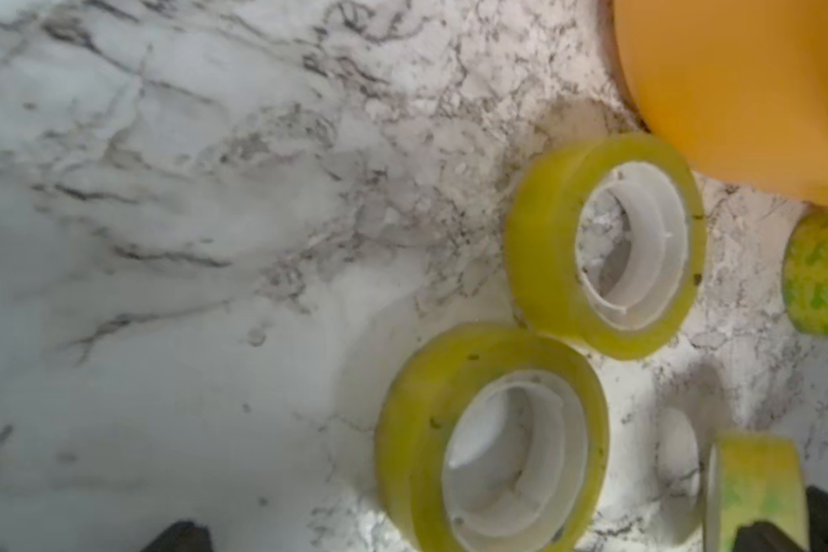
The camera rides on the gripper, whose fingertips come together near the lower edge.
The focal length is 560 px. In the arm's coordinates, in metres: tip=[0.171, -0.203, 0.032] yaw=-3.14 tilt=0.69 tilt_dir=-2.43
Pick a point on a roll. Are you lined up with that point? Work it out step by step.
Roll: at (491, 424)
Spot straight below the gripper: (439, 527)
Error right in the image ~ 0.020 m
Error up in the image ~ 0.009 m
Image right, in the arm's axes = (cos(yaw), sin(yaw)) = (cos(-3.14), sin(-3.14)) = (-1.000, -0.002)
Image up, in the arm's axes = (-sin(yaw), cos(yaw)) = (0.002, -1.000)
Move = error right * image right + error up * image up = 0.020 * (-1.000, -0.002) + 0.009 * (0.002, -1.000) = (-0.020, -0.009) m
New position = tip + move = (0.171, -0.203) + (-0.020, -0.009) = (0.151, -0.212) m
Length of the move = sqrt((-0.020)**2 + (-0.009)**2) = 0.022 m
Lined up (within 0.02 m)? 0.022 >= 0.02, so no
